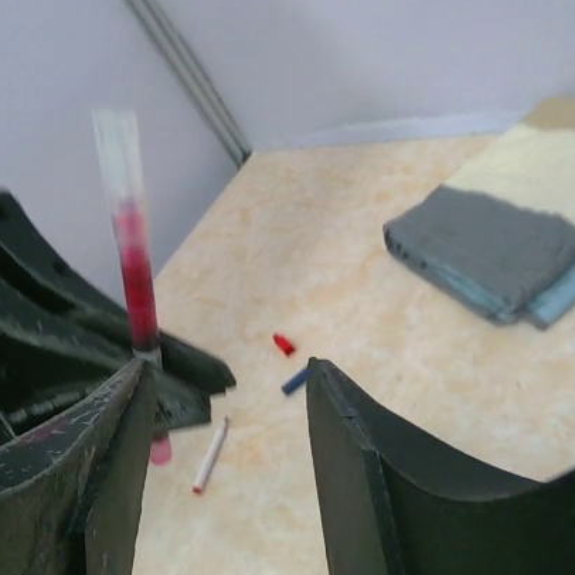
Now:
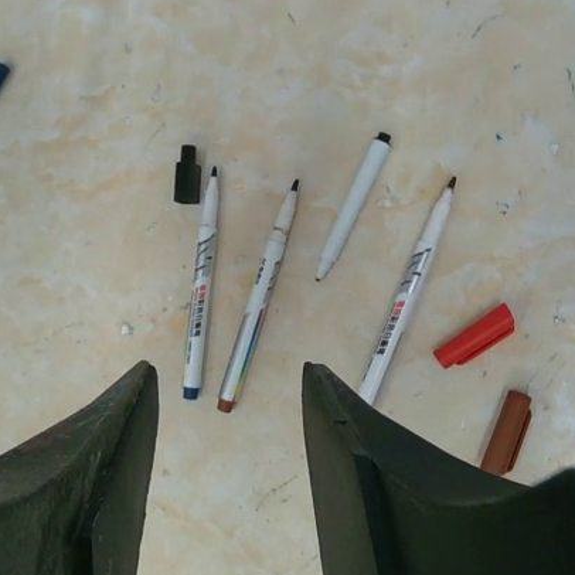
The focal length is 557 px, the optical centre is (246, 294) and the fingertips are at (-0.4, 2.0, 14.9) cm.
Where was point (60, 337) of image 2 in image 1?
[292, 556]
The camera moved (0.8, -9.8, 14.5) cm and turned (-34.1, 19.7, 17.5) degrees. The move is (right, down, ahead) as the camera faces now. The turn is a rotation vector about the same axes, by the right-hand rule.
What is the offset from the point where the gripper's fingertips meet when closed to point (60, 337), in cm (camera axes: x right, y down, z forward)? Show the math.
In image 1: (292, 556)
Lens distortion: small
With the camera's turn undone = (292, 556) rotated by (34.1, -19.7, -17.5) degrees = (121, 215)
Parallax in y = 215 - 337 = -122 px
Pixels from centre = 215 - 294 = -79 px
Depth = (focal length × move down - pixels from centre × move ahead) / parallax = (557 × (-9.8) - (-79) × 14.5) / (-122) = (-5458.6 - (-1145.5)) / (-122) = -4313.1 / (-122) = 35.4 cm
Right of the camera = (x - centre x) × depth / focal length = (60 - 246) × 35.4 / 557 = -11.8 cm
Down from the camera = (y - centre y) × depth / focal length = (337 - 294) × 35.4 / 557 = 2.7 cm
Offset = (right, down, depth) - fingertips = (-11.8, 2.7, 35.4) - (-0.4, 2.0, 14.9) = (-11.4, 0.7, 20.5) cm
Between the fingers? no
